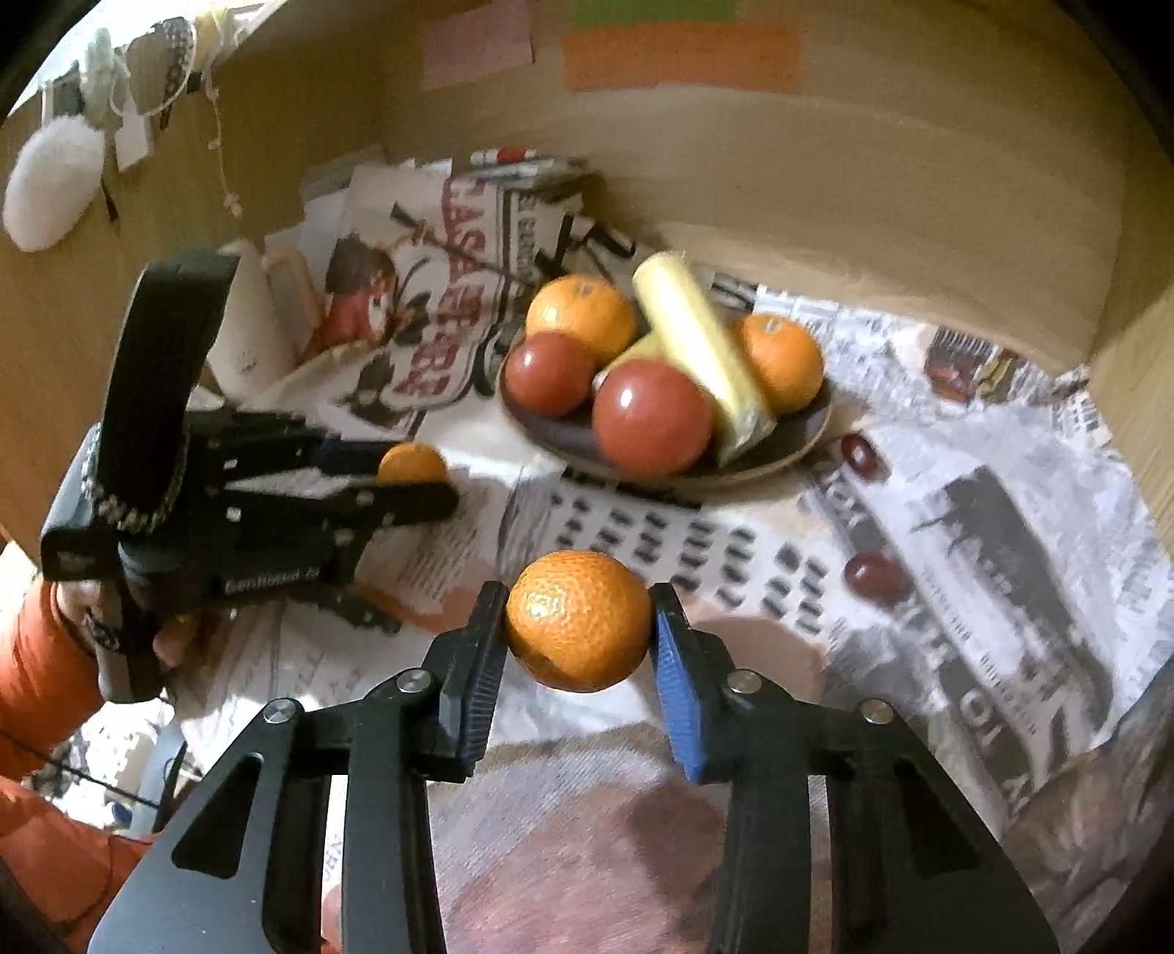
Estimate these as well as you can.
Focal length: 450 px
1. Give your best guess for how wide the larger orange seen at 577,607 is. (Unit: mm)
34 millimetres.
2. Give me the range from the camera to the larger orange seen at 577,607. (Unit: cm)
9.7 centimetres.
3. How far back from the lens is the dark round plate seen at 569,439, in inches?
8.9 inches.
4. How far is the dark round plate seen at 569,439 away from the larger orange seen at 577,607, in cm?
13.9 centimetres.
